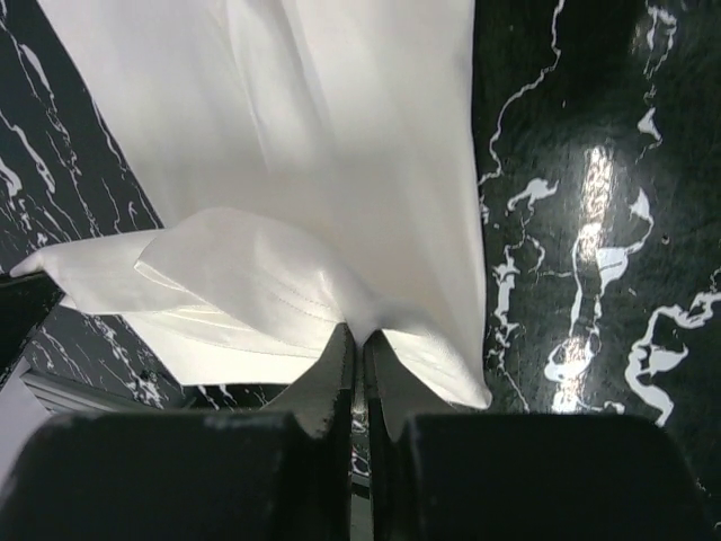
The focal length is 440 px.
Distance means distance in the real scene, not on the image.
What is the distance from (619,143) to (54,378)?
2.329 feet

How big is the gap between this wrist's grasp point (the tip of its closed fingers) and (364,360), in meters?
0.039

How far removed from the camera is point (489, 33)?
0.546ft

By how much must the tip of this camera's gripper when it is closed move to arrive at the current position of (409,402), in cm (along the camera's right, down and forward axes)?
(1.0, 0.4, -6.7)

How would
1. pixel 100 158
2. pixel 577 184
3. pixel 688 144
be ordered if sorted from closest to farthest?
pixel 688 144 < pixel 577 184 < pixel 100 158

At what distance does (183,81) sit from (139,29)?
32 mm

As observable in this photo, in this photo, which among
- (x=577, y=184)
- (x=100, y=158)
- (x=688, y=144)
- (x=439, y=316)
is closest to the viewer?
(x=688, y=144)

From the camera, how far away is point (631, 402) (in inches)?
9.39

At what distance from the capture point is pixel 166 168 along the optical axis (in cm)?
27.8

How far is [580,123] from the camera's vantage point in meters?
0.171

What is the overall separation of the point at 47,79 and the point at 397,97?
0.763ft

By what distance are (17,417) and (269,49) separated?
2.456 feet

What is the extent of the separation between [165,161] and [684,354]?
0.306 metres

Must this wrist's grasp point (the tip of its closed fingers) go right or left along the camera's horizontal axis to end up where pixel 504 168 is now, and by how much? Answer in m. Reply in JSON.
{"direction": "right", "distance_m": 0.063}

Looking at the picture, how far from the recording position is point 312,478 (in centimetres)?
4.9

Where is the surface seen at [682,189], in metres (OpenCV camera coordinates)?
(0.124, -0.033, 0.171)

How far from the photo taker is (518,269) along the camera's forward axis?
0.220m

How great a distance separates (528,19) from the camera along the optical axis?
6.26 inches

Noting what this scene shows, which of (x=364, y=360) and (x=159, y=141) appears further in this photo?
(x=159, y=141)

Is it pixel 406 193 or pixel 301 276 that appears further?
pixel 406 193

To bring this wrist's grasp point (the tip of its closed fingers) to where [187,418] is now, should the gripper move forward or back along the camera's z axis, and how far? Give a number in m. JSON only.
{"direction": "back", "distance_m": 0.115}

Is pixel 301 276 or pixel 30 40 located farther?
pixel 30 40

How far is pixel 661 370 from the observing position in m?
0.220

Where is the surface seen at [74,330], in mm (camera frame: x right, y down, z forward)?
(-320, 61, 482)

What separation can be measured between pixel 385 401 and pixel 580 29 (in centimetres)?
15.1

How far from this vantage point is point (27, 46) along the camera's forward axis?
26.5 centimetres

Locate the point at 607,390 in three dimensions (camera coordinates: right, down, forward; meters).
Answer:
(0.133, 0.063, 0.241)
